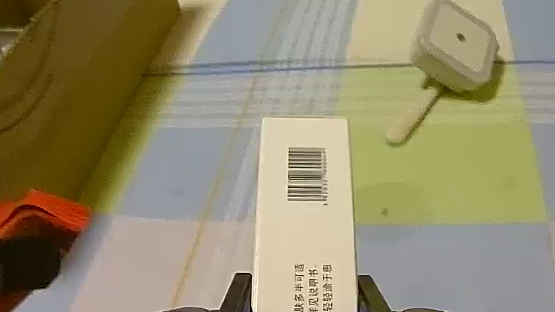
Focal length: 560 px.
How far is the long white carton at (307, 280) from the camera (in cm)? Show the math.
True size: about 2.3 cm
Endpoints: (254, 279), (356, 281)
Size in the image = sqrt((356 - 254)^2 + (281 - 279)^2) = 102 px
Depth = focal length * true size / size in the image = 560 * 2.3 / 102 = 12.6 cm
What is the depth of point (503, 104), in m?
0.413
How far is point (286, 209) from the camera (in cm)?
13.3
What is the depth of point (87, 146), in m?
0.417
